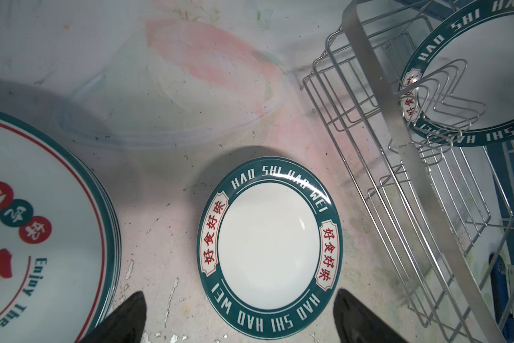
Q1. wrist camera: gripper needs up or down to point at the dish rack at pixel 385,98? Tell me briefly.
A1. Move the hand up.

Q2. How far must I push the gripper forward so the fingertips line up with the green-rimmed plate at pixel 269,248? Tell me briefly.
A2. 11.5cm from the fingertips.

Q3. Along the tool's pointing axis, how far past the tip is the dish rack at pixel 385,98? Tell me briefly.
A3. Looks like 11.9cm.

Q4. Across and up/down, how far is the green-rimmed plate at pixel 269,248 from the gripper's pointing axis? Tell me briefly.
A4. It's 4.0cm right and 7.8cm down.

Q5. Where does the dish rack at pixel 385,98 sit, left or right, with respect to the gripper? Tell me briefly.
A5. Right for the dish rack at pixel 385,98.

